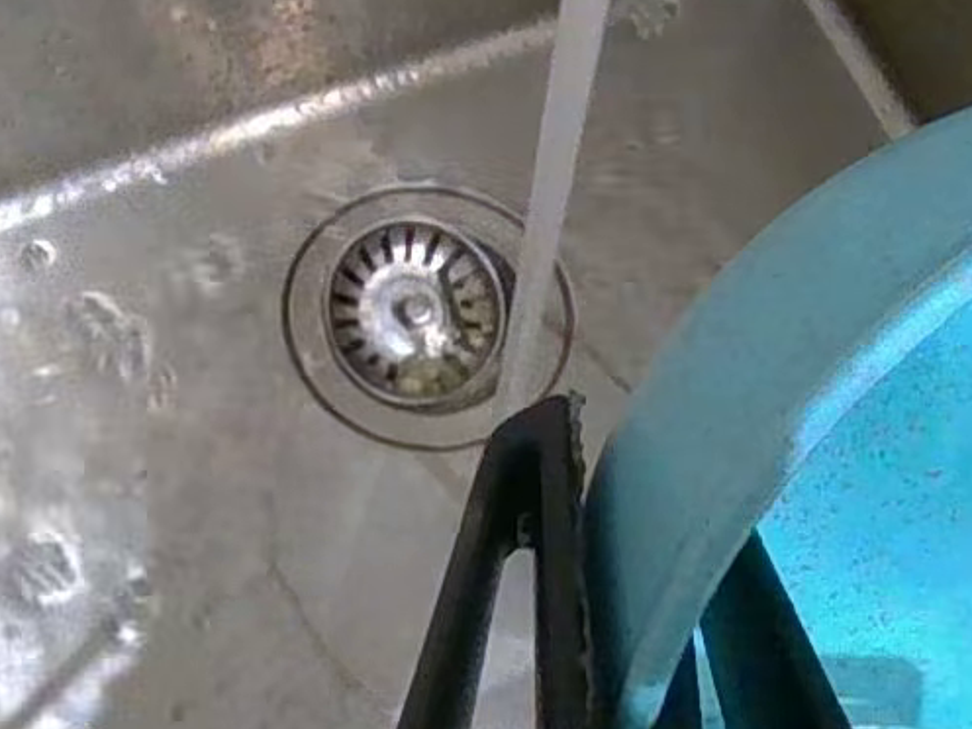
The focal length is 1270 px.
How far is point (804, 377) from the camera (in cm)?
9.4
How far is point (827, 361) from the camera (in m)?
0.092
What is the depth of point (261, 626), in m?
0.464
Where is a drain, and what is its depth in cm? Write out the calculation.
Location: (394, 277)
Edges: (395, 444), (405, 188)
Span in pixels = sqrt((405 - 395)^2 + (444 - 188)^2) = 256 px
True span ≈ 10.7 cm
Distance = focal length * true span / span in pixels = 1270 * 10.7 / 256 = 53.1 cm
